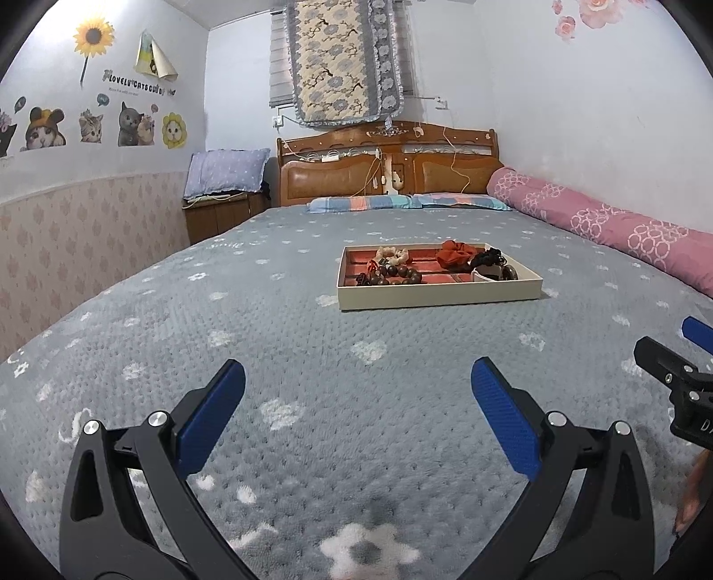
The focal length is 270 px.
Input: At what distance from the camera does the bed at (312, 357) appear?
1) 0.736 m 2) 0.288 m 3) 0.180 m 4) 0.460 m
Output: 2
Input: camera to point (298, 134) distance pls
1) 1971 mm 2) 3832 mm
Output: 1
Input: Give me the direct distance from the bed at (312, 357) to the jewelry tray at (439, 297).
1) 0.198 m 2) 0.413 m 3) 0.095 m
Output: 1
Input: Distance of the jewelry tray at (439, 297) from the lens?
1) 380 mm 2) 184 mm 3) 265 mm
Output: 1
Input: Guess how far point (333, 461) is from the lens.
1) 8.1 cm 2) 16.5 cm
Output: 2
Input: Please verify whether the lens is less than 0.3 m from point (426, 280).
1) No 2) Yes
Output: 1
